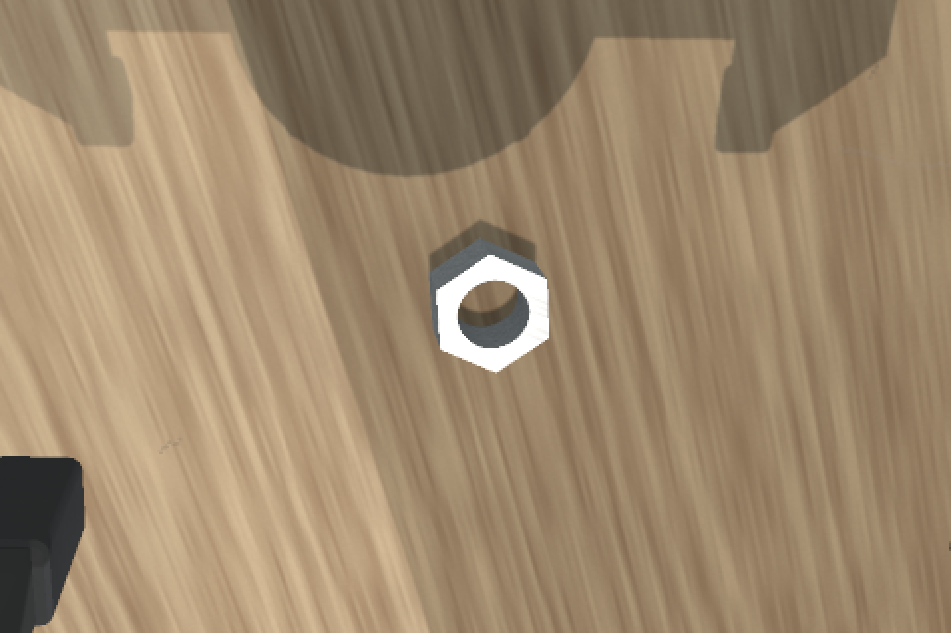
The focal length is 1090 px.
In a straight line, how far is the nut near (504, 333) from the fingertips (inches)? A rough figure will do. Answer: 3 in.
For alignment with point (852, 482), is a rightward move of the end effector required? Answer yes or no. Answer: Yes.
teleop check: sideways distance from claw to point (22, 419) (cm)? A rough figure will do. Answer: 8 cm to the left.
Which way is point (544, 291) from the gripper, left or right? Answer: Right.
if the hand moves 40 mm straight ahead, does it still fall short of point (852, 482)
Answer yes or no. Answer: Yes.
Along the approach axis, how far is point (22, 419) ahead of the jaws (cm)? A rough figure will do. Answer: 8 cm.
